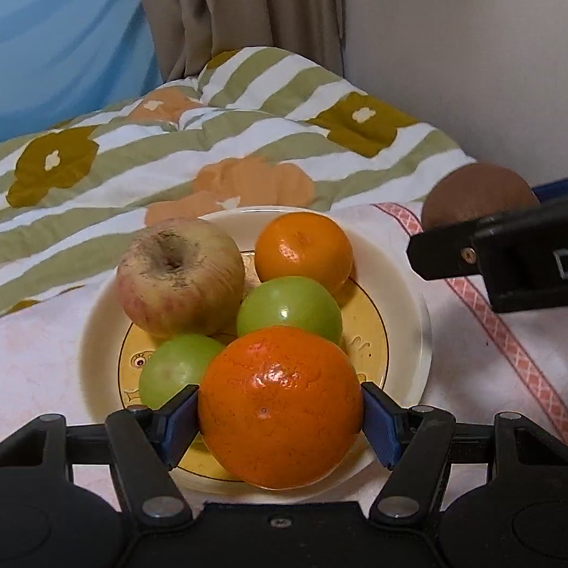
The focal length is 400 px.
How wide must the gripper open to fit around the small orange @ (x=280, y=397)?
1. 58 millimetres 2. 105 millimetres
1. 58 millimetres
i need the depth for the striped flowered quilt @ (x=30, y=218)
1. 308 millimetres 2. 660 millimetres
2. 660 millimetres
Which is the closer of the two, the apple @ (x=179, y=276) or the small orange @ (x=280, y=397)?
1. the apple 2. the small orange
2. the small orange
